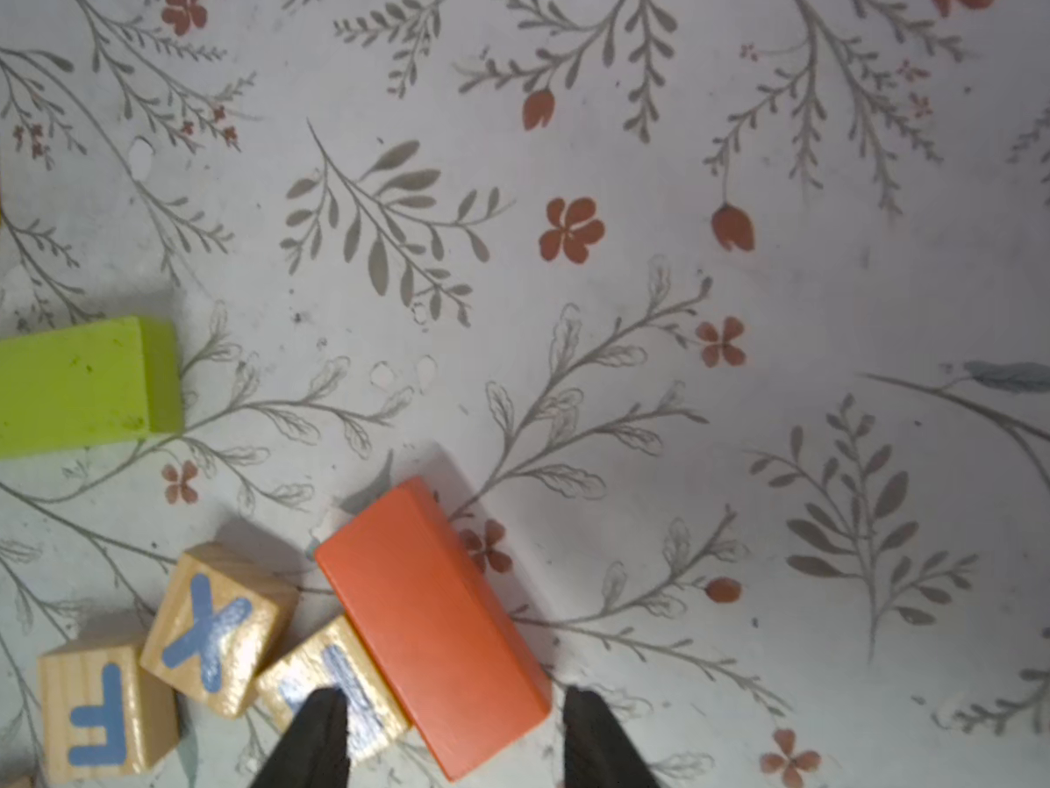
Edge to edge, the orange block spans 3cm.
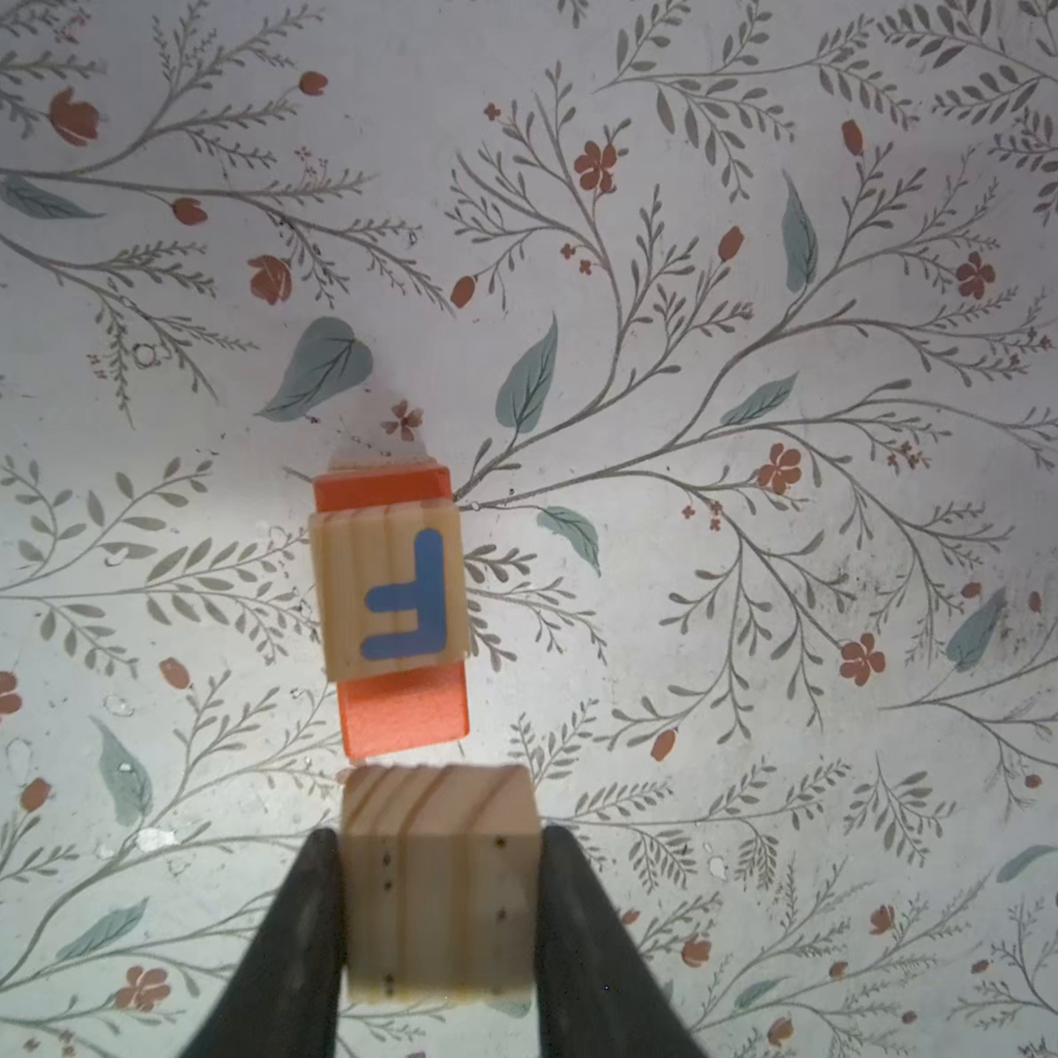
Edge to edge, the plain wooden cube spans 3cm.
